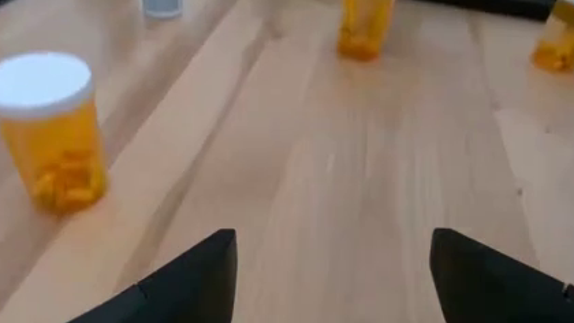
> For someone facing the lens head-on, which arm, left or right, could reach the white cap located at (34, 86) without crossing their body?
Right.
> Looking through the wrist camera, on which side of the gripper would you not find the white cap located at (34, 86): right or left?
Right.
